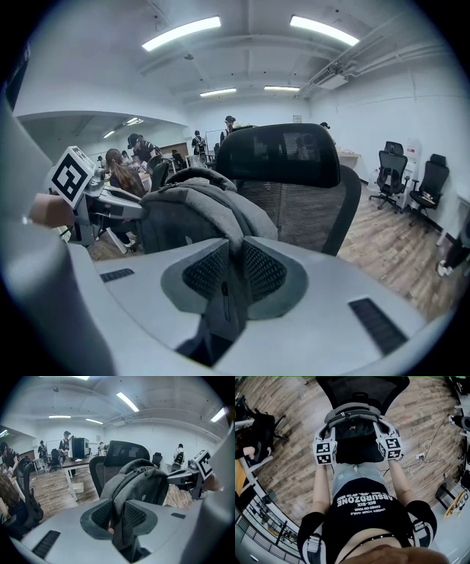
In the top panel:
(1) For the spot at pixel column 322, row 196 and the spot at pixel column 215, row 83, which is farther from the camera?
Solution: The spot at pixel column 215, row 83
(2) I want to know how far the spot at pixel column 291, row 231 is from the camera. Answer in centimetres.
Solution: ~31.4cm
(3) does the spot at pixel column 240, row 217 sit closer to the lens than the spot at pixel column 283, row 108 does
Solution: Yes
